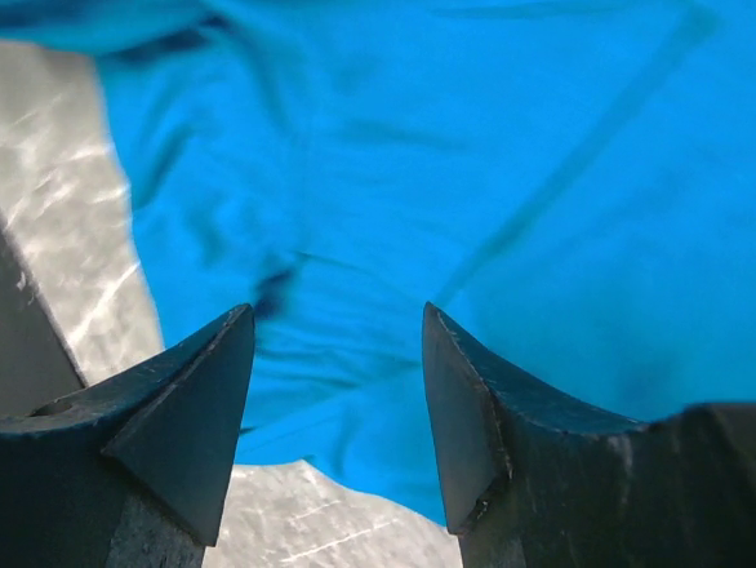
Along the tool axis, the cloth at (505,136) sits beyond the tool tip by 10.7 cm.
For the fingers to line up with the cloth, the hand should shift 7.3 cm right.
